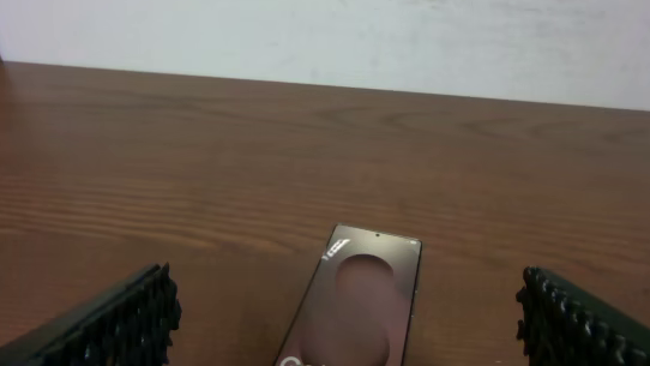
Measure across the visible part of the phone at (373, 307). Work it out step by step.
Real size ≈ 7.7 cm
Endpoints: (305, 294), (411, 315)
Size in pixels = √((411 - 305)² + (315 - 294)²) = 108 px
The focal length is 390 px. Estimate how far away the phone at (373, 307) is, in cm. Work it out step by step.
Distance = focal length × real size / size in pixels = 390 × 7.7 / 108 = 27.8 cm
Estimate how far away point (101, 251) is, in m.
0.303
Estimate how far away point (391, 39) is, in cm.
57.3
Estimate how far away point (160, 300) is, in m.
0.087
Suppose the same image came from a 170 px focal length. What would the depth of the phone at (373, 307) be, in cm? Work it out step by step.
Distance = focal length × real size / size in pixels = 170 × 7.7 / 108 = 12.1 cm
